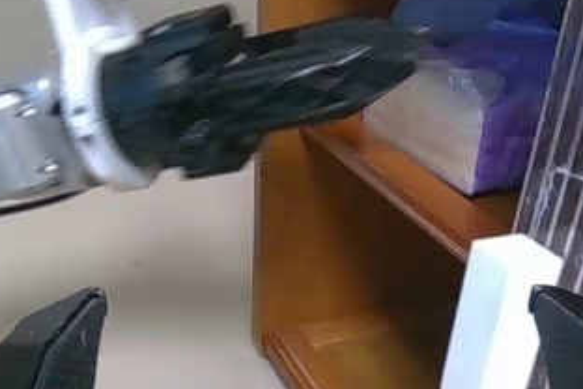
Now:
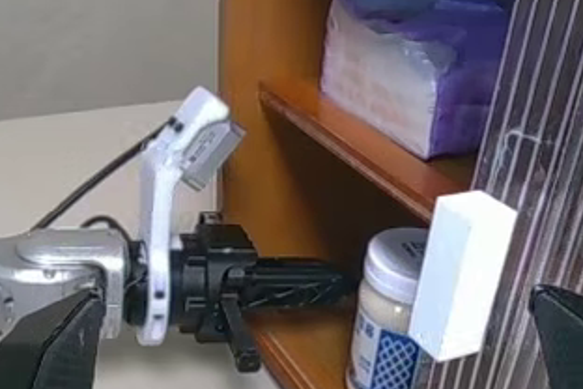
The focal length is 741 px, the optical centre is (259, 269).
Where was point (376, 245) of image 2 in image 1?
moved
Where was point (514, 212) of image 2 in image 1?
[560, 259]
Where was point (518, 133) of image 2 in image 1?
[564, 172]
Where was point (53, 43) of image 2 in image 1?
hidden
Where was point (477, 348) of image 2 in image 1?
out of view
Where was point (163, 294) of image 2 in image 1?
moved
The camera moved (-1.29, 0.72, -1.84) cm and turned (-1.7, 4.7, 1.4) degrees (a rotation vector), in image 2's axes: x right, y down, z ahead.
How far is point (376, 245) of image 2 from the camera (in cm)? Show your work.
In image 1: it moved, so can't triangulate
Estimated depth ≈ 32.7 cm
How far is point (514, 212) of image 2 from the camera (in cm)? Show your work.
In image 1: (560, 259)
Lens distortion: small
Corrected for the turn = (560, 259) rotated by (1.7, -4.7, -1.4) degrees = (491, 231)
Shift in x = 491 − 514 = -23 px
Pixels from centre = 491 − 259 = 232 px
Depth = (focal length × move right − pixels from centre × move ahead) / shift = (741 × (-1.29) − 232 × (-1.84)) / (-23) = (-955.89 − (-426.88)) / (-23) = -529.01 / (-23) = 23.0 cm
